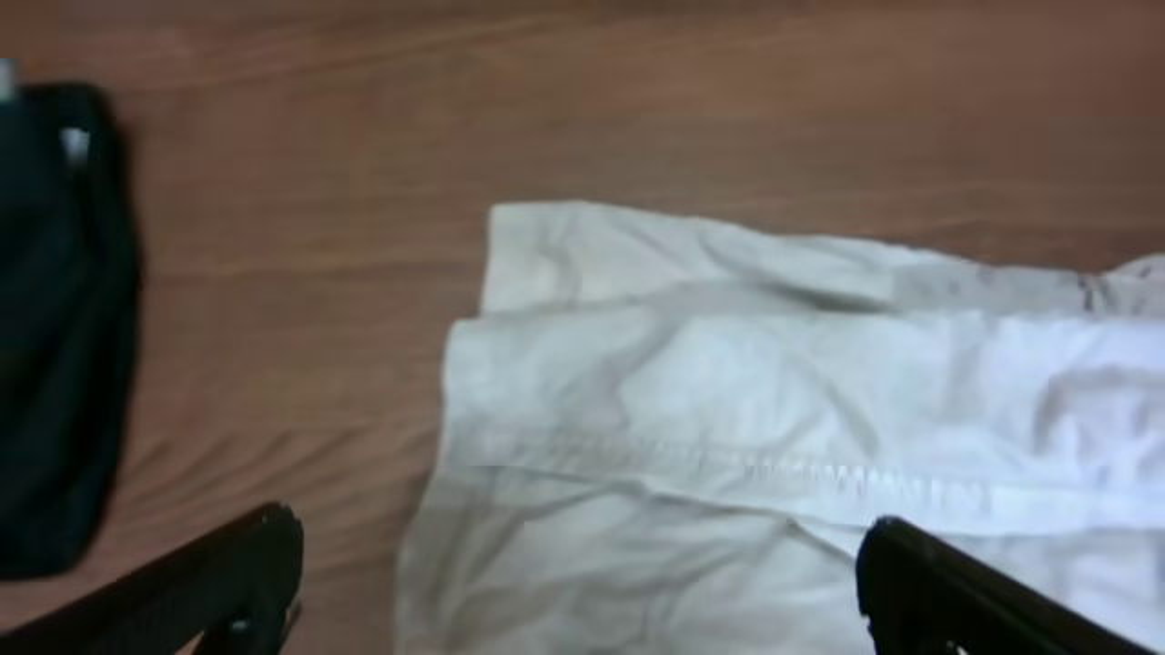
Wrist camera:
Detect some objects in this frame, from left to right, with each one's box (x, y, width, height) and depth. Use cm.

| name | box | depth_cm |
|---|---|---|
| black fabric bag | [0, 86, 140, 493] | 29.2 |
| white cloth garment | [397, 202, 768, 453] | 30.8 |

